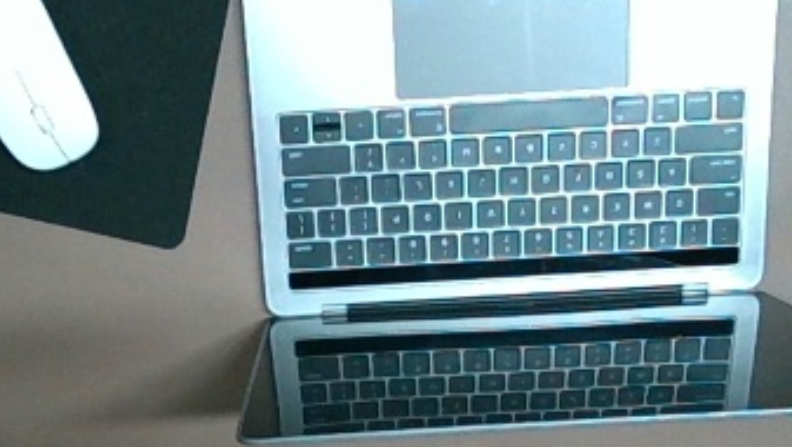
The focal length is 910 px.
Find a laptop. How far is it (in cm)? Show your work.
Location: (513, 125)
Endpoints: (257, 187), (766, 168)
Span in pixels = sqrt((766 - 257)^2 + (187 - 168)^2) = 509 px
Actual span: about 30.2 cm
Distance from the camera = focal length * actual span / span in pixels = 910 * 30.2 / 509 = 54.0 cm
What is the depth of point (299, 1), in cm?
51.3
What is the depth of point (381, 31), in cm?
51.7
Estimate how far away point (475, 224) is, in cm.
54.3
